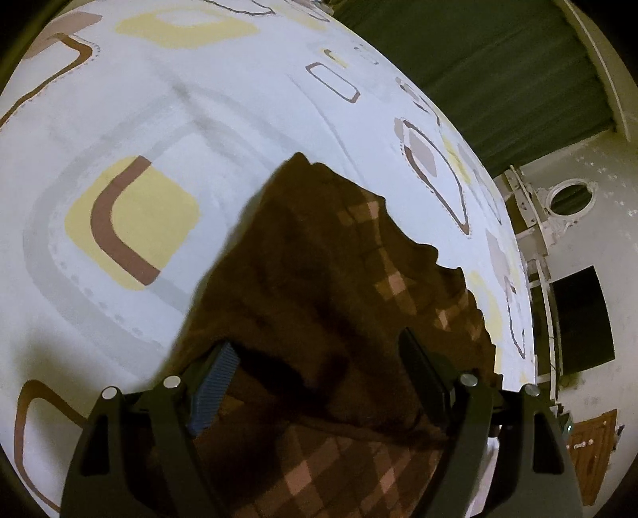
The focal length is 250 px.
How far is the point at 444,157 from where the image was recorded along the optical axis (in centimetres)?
56.7

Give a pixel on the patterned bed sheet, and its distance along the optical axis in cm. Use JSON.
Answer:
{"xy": [199, 120], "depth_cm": 17.5}

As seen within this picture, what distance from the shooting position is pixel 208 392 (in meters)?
0.072

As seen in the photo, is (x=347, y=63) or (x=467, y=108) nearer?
(x=347, y=63)

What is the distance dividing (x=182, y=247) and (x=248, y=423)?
0.113m

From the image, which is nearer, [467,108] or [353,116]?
[353,116]

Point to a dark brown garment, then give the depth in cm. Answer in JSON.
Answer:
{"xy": [319, 287], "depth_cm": 16.0}

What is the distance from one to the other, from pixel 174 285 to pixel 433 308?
0.245 meters

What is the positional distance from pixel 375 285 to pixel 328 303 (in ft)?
0.216

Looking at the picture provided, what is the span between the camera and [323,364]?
0.478 ft

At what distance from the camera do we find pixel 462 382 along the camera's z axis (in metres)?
0.069

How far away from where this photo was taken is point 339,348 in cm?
15.5

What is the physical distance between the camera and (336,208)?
0.690 feet

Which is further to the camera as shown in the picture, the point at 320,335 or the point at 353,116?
the point at 353,116

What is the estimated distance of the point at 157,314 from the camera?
4.50 inches

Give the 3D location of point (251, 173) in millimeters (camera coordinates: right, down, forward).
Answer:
(-57, -78, 188)

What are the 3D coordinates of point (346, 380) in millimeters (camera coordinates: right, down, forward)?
(18, 75, 149)

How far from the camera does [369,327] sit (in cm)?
16.1

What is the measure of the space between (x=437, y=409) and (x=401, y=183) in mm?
327
